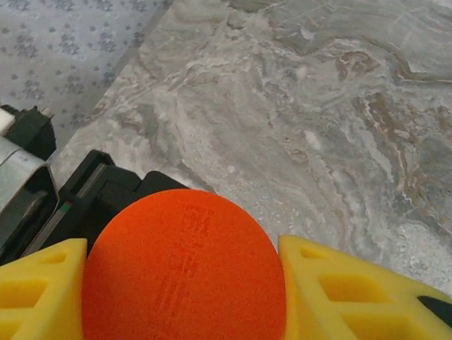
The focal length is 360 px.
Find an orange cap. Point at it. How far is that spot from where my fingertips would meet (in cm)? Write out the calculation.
Where the fingertips would meet: at (181, 258), depth ~ 9.3 cm
Orange cap: at (183, 269), depth ~ 7.9 cm
Ahead = object depth - fingertip depth = 7.9 - 9.3 = -1.4 cm
Right of the fingertips ~ 0.0 cm
Down from the fingertips ~ -0.3 cm
Straight-line distance = sqrt(ahead**2 + right**2 + down**2) = sqrt((-1.4)**2 + 0.0**2 + (-0.3)**2) = 1.4 cm
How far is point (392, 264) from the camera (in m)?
0.35
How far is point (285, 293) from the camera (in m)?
0.07
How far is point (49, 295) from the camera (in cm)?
6.5
